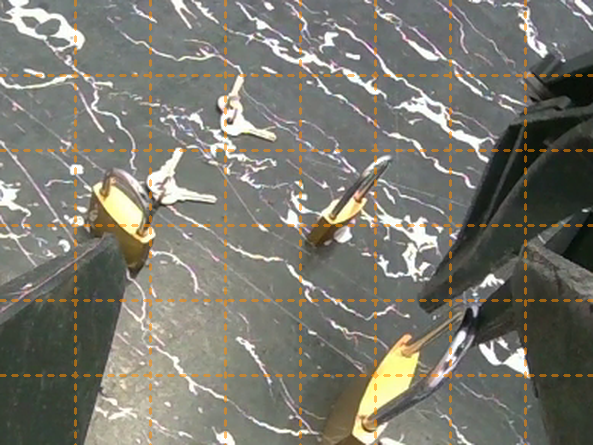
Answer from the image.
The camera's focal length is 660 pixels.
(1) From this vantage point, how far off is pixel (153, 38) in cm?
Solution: 40.2 cm
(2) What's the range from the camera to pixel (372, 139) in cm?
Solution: 42.5 cm
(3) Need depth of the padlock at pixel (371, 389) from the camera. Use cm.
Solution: 29.0 cm
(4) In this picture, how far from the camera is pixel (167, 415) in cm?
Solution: 30.1 cm
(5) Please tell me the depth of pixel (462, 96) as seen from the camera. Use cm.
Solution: 47.7 cm
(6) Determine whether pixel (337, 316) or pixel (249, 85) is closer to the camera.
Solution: Pixel (337, 316)
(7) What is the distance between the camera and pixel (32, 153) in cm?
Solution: 33.8 cm
